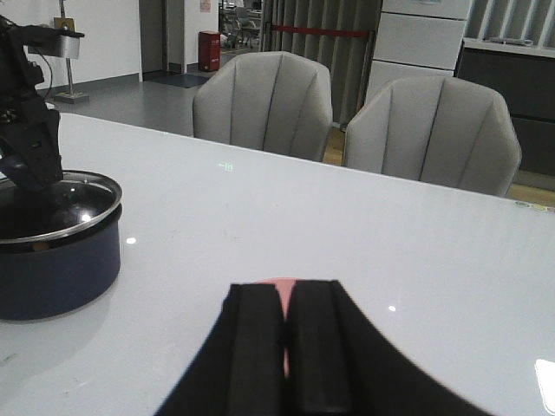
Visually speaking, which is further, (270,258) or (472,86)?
(472,86)

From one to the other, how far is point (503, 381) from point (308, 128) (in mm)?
1024

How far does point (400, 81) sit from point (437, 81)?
4.33 inches

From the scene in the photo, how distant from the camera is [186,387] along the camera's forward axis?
0.233 ft

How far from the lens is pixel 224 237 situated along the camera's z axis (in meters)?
0.627

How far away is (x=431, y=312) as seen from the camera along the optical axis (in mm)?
512

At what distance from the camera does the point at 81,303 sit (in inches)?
17.89

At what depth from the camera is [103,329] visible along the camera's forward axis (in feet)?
1.435

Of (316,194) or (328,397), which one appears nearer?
(328,397)

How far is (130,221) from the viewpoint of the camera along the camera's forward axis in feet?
2.113

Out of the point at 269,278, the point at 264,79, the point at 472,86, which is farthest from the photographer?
the point at 264,79

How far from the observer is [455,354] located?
45.1 centimetres

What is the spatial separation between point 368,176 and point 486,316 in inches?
17.18

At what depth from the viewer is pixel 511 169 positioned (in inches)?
44.52

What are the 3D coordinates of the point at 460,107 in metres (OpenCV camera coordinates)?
(0.537, -0.262, 1.248)

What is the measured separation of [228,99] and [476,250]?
1011mm

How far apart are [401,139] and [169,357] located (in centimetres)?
106.8

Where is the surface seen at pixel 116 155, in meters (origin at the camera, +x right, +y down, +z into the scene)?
(-0.329, -0.088, 0.891)

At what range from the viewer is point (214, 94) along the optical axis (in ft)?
4.678

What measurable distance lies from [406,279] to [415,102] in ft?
2.815

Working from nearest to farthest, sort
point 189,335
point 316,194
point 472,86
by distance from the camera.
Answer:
point 189,335 → point 316,194 → point 472,86

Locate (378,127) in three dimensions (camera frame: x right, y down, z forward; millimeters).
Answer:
(310, -211, 1283)

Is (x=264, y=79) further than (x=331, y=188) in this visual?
Yes
